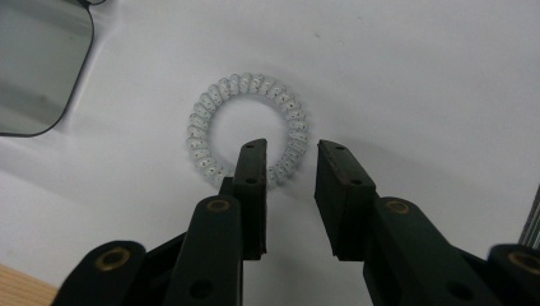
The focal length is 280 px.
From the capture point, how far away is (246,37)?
0.414 ft

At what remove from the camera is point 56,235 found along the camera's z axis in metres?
0.126

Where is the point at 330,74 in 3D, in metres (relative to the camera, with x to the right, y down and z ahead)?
(0.028, -0.035, 0.126)

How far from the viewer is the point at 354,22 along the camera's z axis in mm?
126

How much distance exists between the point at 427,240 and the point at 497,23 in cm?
12.3

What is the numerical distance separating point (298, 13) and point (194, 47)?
50mm

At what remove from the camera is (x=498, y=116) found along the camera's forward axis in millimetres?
125

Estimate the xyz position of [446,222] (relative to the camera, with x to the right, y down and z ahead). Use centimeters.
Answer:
(8.0, 3.2, 12.5)

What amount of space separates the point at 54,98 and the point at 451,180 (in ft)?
0.607

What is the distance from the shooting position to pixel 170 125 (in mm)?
126

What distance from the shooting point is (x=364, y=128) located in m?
0.125

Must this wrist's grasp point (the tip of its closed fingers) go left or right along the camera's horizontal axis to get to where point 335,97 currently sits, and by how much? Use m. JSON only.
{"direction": "right", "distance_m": 0.021}

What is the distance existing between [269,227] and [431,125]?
8.7 centimetres

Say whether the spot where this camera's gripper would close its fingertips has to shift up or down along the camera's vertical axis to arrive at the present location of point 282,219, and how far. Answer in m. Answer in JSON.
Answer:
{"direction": "down", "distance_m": 0.024}

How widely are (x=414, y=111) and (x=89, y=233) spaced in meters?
0.158

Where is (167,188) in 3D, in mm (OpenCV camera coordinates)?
(-46, 16, 126)

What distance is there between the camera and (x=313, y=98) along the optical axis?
0.126 metres

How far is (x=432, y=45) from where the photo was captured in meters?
0.125

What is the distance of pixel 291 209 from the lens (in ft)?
0.410

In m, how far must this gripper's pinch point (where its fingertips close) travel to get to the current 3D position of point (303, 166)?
0.014

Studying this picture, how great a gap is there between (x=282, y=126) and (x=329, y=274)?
0.231ft

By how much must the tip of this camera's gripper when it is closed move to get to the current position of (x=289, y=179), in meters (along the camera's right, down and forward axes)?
(0.000, 0.005, 0.012)
